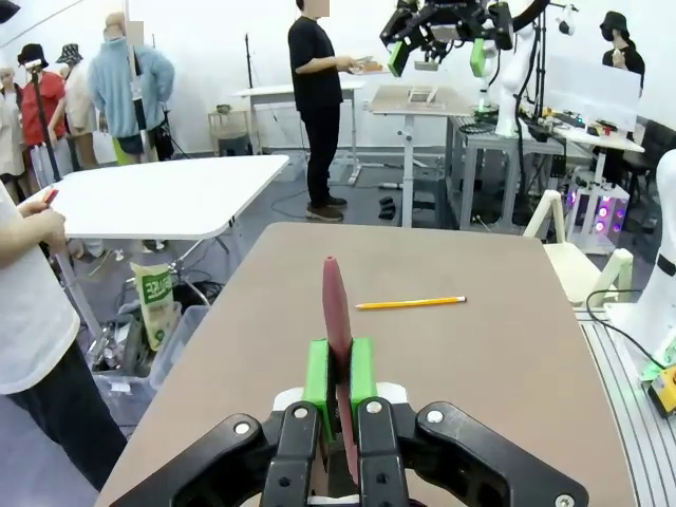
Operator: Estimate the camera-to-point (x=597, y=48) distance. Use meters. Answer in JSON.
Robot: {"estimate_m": 2.77}
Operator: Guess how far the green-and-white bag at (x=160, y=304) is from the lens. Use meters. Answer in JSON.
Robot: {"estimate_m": 1.69}
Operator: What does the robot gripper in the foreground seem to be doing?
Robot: Holding a reddish-brown object upright
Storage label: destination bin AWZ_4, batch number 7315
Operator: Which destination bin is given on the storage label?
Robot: The destination bin is AWZ_4.
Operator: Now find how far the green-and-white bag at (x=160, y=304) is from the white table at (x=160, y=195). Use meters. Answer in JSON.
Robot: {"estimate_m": 0.81}
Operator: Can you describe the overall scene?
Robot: This looks like a robotics workspace with white walls, several tables and robot arms. A black gripper with green fingertips reaches over a tan tabletop where a yellow pencil lies. People stand around the room, and dressed mannequins are at the back left.
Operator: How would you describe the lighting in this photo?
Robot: The room is brightly and evenly lit, with the white walls looking quite washed out.
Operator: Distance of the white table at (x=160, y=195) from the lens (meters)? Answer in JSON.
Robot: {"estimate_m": 1.06}
